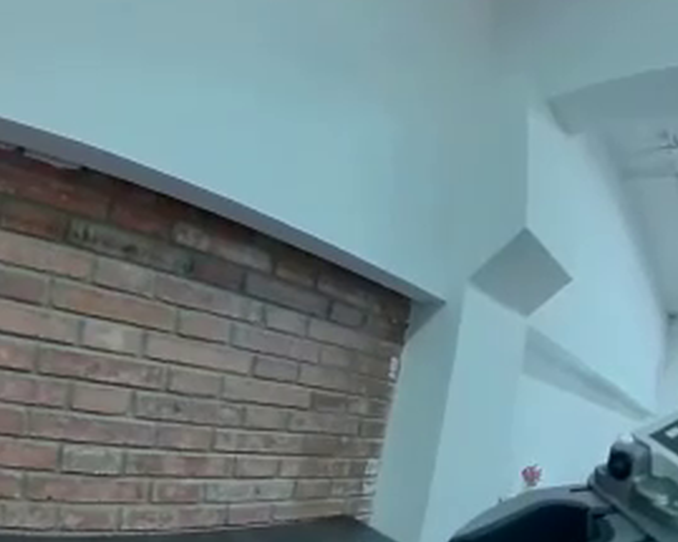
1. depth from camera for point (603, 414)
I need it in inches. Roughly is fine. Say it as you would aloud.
One hundred four inches.
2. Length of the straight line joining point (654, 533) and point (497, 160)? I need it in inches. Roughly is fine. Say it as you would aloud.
Forty-two inches.
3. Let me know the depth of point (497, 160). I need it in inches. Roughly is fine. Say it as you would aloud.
Forty-two inches.
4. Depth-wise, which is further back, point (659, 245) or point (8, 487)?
Point (659, 245).
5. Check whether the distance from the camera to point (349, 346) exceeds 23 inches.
Yes.
